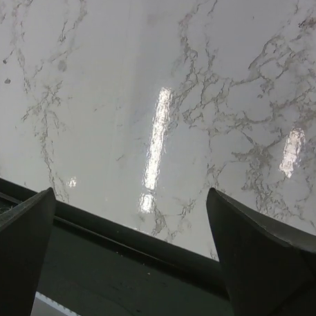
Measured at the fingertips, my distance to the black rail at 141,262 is 8 inches.
